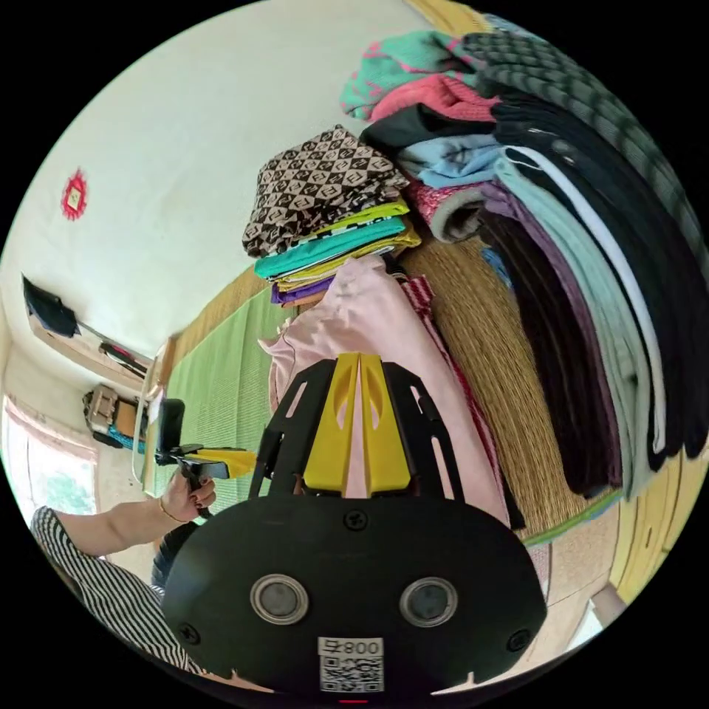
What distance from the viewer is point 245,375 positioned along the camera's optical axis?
1.882ft

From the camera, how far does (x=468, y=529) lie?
40 mm

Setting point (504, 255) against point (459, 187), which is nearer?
point (504, 255)

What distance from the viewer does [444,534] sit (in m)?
0.040

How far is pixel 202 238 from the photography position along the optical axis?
1.936 feet

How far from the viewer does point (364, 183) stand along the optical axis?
0.262 metres

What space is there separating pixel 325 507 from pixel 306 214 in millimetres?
372

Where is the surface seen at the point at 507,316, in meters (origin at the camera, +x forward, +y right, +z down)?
(0.233, 0.204, -0.060)

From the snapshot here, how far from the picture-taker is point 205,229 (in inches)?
22.07

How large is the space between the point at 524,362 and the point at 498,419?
78 mm

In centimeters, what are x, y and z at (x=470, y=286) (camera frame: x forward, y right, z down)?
(27.5, 17.2, -11.2)

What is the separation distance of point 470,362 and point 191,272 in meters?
1.081

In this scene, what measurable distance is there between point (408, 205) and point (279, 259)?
278 mm

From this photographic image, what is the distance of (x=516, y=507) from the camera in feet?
0.479

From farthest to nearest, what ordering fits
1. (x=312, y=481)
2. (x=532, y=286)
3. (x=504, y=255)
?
(x=504, y=255)
(x=532, y=286)
(x=312, y=481)

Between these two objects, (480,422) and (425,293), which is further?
(425,293)

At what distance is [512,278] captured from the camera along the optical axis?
7.56 inches

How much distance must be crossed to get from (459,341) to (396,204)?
239mm

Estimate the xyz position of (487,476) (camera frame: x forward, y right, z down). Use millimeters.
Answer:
(150, 120, 106)

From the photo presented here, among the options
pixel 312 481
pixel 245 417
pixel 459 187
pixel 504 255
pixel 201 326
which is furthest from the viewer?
pixel 201 326

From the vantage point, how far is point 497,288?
0.827ft

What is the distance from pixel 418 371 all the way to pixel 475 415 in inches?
2.90

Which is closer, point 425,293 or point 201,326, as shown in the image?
point 425,293
